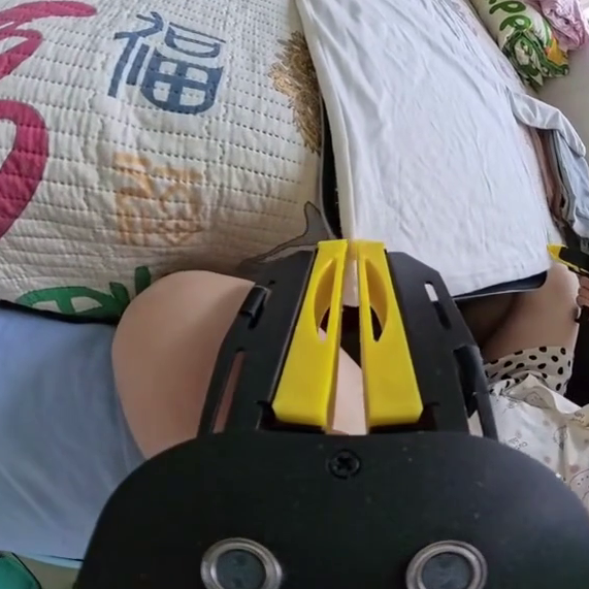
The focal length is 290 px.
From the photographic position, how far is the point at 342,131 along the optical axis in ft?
0.79

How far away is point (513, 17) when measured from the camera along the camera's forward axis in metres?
0.80

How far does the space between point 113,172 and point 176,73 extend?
0.325ft

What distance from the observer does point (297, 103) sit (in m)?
0.24

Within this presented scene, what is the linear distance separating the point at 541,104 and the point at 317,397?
1.29 meters

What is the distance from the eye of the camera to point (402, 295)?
0.299ft

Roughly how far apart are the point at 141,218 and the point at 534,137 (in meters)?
1.28

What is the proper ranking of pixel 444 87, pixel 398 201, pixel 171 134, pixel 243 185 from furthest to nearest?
pixel 444 87, pixel 398 201, pixel 243 185, pixel 171 134

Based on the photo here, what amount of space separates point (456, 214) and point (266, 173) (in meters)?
0.26

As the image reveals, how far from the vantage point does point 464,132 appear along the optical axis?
0.38m

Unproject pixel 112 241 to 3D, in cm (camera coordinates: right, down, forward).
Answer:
(-16.0, -3.8, 22.8)

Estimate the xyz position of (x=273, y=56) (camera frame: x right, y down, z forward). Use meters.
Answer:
(-0.034, -0.251, 0.245)

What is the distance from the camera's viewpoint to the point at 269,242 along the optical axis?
0.955ft

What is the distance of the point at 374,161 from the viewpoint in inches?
10.54

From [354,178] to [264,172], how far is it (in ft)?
0.27

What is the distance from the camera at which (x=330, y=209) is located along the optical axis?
266mm

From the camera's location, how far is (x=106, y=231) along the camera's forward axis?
21.6cm

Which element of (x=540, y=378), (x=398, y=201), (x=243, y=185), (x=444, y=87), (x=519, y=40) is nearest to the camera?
(x=243, y=185)

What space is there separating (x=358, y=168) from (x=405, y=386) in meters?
0.23

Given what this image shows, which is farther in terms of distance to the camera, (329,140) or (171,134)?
(329,140)

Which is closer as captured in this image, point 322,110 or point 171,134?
point 171,134

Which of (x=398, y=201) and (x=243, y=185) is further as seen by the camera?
(x=398, y=201)

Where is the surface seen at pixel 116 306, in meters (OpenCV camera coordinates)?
(-0.205, 0.022, 0.307)
